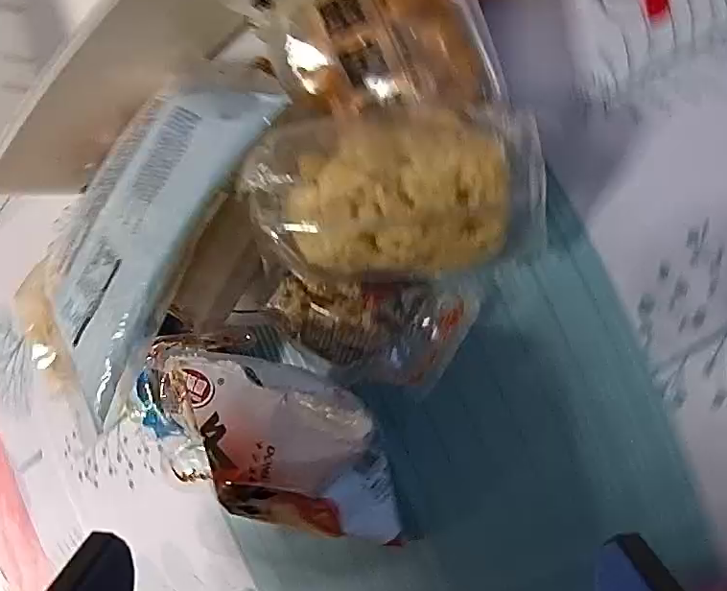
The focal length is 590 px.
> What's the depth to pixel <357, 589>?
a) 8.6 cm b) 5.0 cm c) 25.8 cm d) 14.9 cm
c
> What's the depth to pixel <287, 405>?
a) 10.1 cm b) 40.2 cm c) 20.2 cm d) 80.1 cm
c
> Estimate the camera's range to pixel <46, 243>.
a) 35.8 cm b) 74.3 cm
a
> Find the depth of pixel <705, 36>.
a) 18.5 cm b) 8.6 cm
a
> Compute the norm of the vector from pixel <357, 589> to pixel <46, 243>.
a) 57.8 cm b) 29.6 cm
b
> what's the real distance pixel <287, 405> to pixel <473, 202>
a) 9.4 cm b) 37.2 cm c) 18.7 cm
a
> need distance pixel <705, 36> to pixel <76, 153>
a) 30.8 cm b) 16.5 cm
a
